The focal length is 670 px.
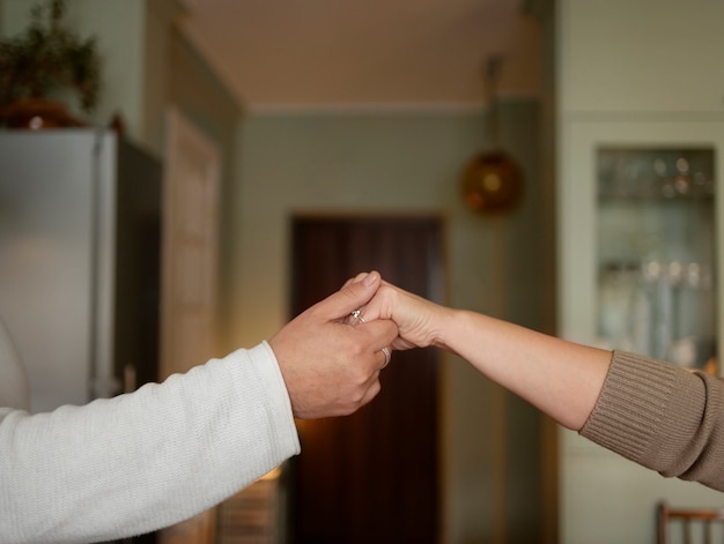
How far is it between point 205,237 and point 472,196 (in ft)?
4.74

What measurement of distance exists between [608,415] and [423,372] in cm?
335

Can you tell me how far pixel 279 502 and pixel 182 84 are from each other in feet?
7.80

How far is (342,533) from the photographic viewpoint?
425 centimetres

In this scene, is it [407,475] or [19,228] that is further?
[407,475]

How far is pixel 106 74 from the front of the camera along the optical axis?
8.02 ft

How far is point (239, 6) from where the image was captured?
8.94ft

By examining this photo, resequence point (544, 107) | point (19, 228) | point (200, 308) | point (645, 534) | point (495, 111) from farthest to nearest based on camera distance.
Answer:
point (495, 111) > point (200, 308) > point (544, 107) > point (645, 534) > point (19, 228)

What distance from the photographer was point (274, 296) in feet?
13.6

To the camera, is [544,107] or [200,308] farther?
[200,308]

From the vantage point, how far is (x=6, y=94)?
220 centimetres

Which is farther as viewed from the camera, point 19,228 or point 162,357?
point 162,357

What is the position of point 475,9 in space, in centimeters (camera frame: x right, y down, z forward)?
(47, -107, 275)

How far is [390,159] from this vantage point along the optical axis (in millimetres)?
4152

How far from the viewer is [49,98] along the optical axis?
7.93ft

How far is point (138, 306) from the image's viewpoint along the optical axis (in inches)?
81.8

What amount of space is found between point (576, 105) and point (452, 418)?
7.44 ft

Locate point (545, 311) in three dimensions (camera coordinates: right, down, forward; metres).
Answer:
(0.73, 0.16, 2.67)

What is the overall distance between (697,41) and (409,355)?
8.25 feet

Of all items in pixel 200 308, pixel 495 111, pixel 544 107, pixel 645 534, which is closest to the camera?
pixel 645 534

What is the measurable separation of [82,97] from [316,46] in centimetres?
122

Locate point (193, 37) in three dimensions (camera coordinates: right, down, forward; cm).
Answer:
(-77, -107, 307)

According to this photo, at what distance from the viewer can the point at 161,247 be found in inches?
96.7
